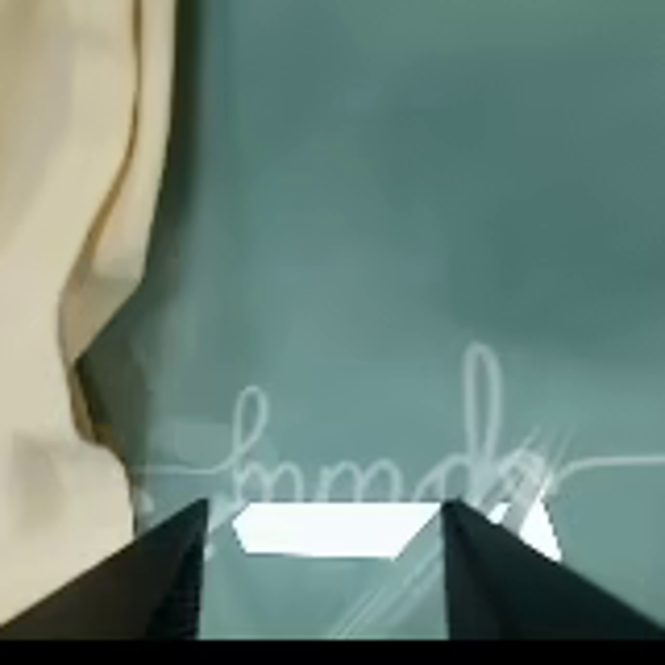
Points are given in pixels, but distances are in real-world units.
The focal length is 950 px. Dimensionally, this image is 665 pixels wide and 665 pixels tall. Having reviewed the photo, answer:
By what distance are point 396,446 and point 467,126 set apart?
82 millimetres

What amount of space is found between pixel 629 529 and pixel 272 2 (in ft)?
0.432

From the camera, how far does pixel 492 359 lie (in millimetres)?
202

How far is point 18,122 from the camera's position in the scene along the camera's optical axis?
0.248 metres

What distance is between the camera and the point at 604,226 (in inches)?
6.86

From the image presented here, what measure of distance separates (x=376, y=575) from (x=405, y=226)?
0.103 m

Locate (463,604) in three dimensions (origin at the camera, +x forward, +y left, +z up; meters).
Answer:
(0.178, -0.024, -0.051)

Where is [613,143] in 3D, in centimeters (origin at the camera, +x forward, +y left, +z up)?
(16.5, -4.8, 3.2)

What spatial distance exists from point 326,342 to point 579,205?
7.4 centimetres

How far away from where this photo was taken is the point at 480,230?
19.0cm

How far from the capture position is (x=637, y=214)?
0.170m

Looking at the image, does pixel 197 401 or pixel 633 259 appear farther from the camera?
pixel 197 401

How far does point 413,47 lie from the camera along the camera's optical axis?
180 mm

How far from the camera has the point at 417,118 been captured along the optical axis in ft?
0.612

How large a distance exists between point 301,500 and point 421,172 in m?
0.105

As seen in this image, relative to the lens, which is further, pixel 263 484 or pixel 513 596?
pixel 263 484

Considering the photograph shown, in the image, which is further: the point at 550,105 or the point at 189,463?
the point at 189,463

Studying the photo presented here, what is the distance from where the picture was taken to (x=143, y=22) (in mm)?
211

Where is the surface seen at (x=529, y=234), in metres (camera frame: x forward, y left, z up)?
(0.184, -0.038, 0.019)

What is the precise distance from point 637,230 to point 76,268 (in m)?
0.145

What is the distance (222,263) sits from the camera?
235 mm
